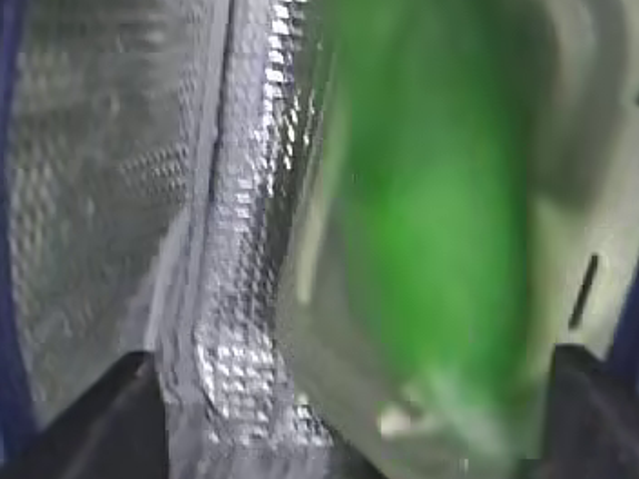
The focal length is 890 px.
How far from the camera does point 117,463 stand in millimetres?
100

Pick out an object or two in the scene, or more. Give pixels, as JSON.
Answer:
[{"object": "pale lunch box", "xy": [599, 58]}, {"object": "green cucumber", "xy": [425, 147]}]

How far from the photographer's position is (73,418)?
3.95 inches

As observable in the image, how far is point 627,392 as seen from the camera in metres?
0.102

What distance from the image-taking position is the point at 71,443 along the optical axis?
95 millimetres
